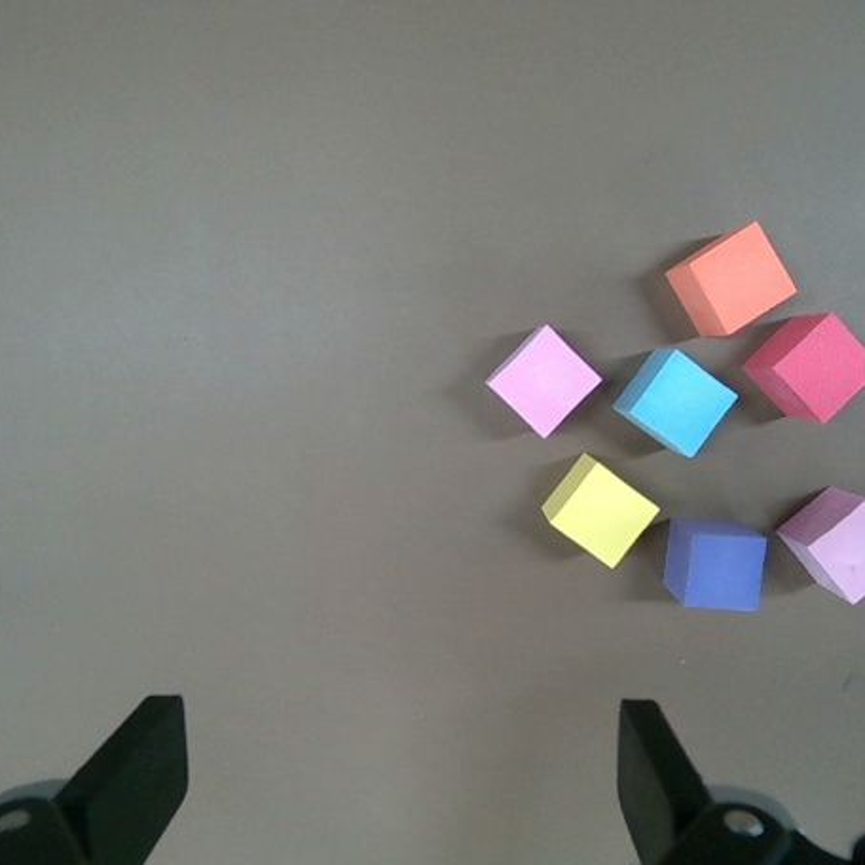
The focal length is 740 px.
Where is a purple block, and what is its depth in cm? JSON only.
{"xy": [845, 541], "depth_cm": 57.5}
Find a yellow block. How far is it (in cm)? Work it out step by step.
Location: (596, 511)
Endpoints: (576, 541), (621, 480)
Size in the image = √((621 - 576)² + (541 - 480)²) = 76 px
True size ≈ 5.9 cm
Distance = focal length · true size / size in the image = 740 · 5.9 / 76 = 57.4 cm
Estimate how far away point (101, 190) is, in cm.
59.5
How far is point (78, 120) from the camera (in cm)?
58.8
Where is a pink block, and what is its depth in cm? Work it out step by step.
Location: (810, 368)
Endpoints: (775, 401), (848, 332)
Size in the image = √((848 - 775)² + (401 - 332)²) = 100 px
True size ≈ 7.3 cm
Distance = focal length · true size / size in the image = 740 · 7.3 / 100 = 54.0 cm
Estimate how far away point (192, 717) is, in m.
0.661
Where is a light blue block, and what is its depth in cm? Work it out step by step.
Location: (672, 399)
Endpoints: (649, 435), (700, 367)
Size in the image = √((700 - 649)² + (435 - 367)²) = 85 px
True size ≈ 6.4 cm
Distance = focal length · true size / size in the image = 740 · 6.4 / 85 = 55.7 cm
